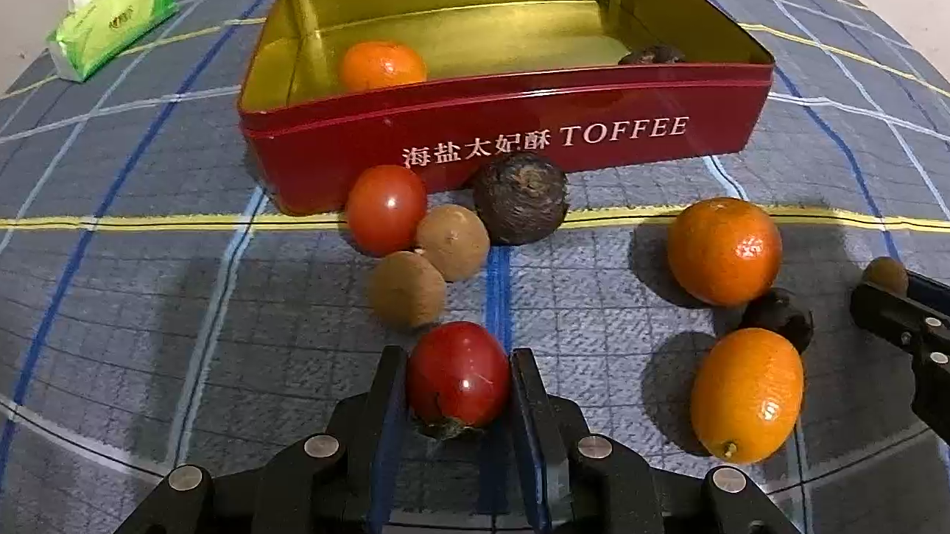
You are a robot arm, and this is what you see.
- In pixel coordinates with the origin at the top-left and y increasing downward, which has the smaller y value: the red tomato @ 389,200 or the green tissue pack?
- The green tissue pack
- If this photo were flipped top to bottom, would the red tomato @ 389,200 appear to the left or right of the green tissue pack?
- Right
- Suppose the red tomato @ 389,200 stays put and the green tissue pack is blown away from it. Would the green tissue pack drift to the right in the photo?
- No
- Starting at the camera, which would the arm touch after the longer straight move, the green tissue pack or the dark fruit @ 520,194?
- The green tissue pack
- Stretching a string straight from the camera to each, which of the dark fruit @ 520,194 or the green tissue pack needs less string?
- The dark fruit
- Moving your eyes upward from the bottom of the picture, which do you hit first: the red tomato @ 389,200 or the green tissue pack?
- The red tomato
